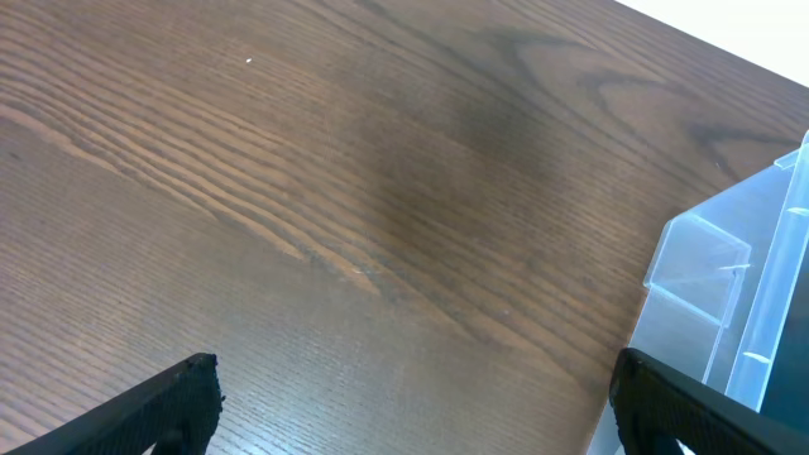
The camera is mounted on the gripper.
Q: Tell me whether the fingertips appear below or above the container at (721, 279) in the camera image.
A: below
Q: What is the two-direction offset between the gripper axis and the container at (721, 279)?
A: 0.256 meters right, 0.112 meters down
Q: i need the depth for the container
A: approx. 0.332 meters
